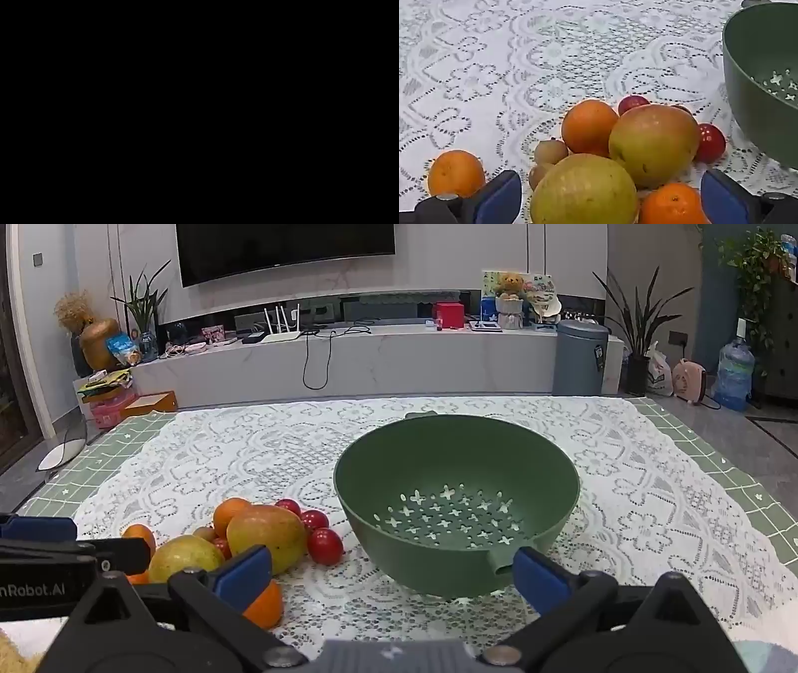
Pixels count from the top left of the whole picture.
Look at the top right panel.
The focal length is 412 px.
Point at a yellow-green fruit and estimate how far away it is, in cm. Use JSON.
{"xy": [584, 203], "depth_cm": 23.7}
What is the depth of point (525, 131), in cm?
36.5
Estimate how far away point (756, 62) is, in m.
0.412
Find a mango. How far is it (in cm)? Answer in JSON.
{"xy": [653, 144], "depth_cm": 28.2}
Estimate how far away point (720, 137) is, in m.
0.330
